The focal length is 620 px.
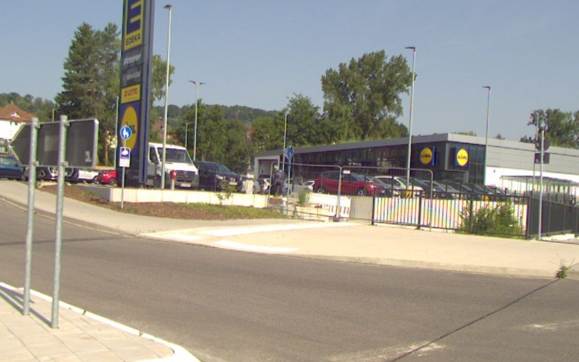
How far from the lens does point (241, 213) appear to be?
2238 centimetres

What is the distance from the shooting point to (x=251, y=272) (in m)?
10.4

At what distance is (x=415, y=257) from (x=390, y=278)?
225 centimetres

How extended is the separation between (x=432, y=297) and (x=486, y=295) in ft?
3.14

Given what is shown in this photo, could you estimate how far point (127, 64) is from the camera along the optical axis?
80.4 feet

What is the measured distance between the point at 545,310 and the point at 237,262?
5.19 meters

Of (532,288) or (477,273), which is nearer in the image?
(532,288)

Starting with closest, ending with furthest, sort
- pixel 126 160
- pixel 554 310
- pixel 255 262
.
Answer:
pixel 554 310 < pixel 255 262 < pixel 126 160

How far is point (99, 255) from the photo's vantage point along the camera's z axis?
437 inches

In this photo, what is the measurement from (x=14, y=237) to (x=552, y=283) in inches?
414

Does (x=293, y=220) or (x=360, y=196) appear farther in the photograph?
(x=360, y=196)

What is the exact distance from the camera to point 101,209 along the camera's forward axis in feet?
63.3

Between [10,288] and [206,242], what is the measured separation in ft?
21.1

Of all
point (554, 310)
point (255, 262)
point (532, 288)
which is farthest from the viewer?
point (255, 262)

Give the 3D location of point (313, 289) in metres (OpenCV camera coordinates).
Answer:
(0.33, 1.53, 9.22)

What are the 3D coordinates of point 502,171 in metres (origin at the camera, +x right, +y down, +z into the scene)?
(23.87, -0.93, 73.46)

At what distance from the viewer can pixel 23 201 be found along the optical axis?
19.5 m

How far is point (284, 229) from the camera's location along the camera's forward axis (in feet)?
57.9

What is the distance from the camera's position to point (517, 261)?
13.3m

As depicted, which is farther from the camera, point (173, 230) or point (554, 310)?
point (173, 230)

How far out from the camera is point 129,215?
727 inches

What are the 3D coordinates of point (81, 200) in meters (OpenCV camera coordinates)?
(-7.43, 0.66, 21.57)

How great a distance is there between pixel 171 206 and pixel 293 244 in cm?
820
